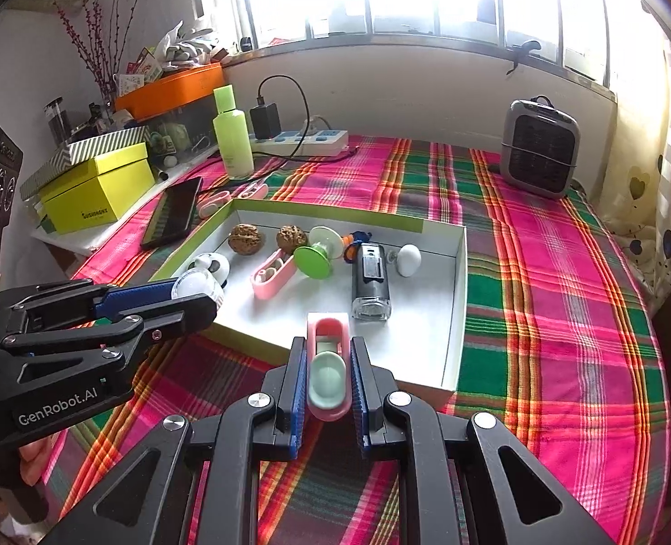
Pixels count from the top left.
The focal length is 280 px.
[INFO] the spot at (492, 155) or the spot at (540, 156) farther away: The spot at (492, 155)
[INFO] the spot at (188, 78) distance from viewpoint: 419 mm
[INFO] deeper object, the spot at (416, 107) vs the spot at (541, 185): The spot at (416, 107)
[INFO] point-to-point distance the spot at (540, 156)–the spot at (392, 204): 232 mm
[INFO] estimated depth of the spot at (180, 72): 395 mm
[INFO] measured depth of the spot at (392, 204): 309 mm
